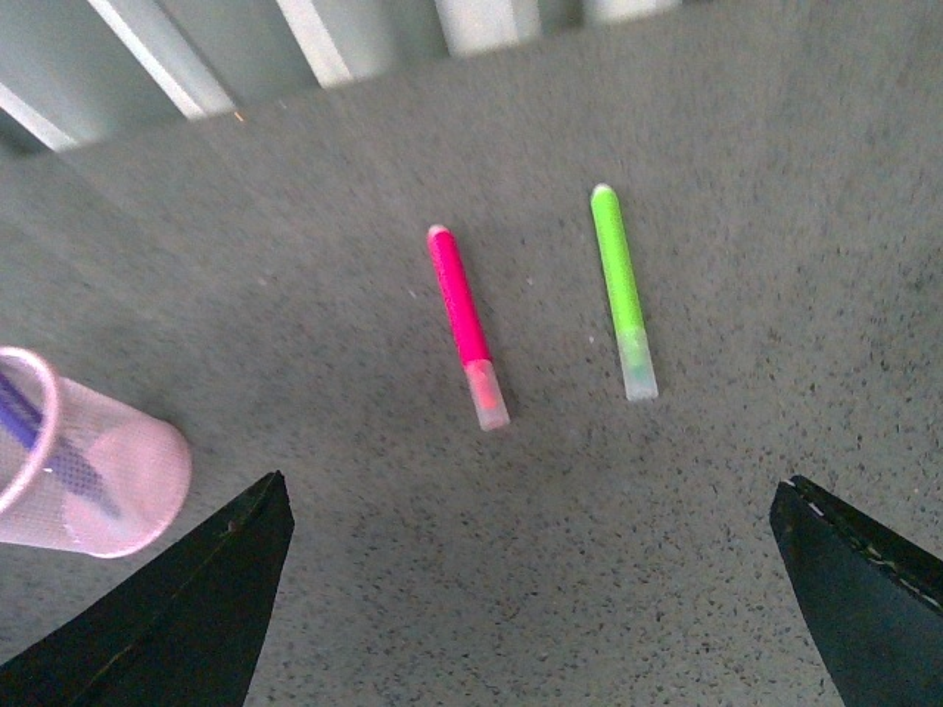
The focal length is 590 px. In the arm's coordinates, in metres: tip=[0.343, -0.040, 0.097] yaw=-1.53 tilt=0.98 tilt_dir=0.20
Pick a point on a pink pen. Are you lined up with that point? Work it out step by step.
Pink pen: at (444, 249)
Where the gripper would land if lowered straight down: (580, 583)
Offset right in the picture ≈ -0.068 m
Offset up in the picture ≈ 0.188 m
Picture right, in the arm's axes = (cos(yaw), sin(yaw)) = (cos(-1.53), sin(-1.53)) = (0.041, -0.999)
Picture up, in the arm's axes = (-sin(yaw), cos(yaw)) = (0.999, 0.041)
Move = offset right * picture right + offset up * picture up = -0.068 * (0.041, -0.999) + 0.188 * (0.999, 0.041) = (0.185, 0.076) m
Target = tip + move = (0.343, -0.040) + (0.185, 0.076) = (0.528, 0.036) m
Distance to move = sqrt(0.185^2 + 0.076^2) = 0.200 m
Lined up (within 0.02 m)? 0.200 >= 0.02, so no
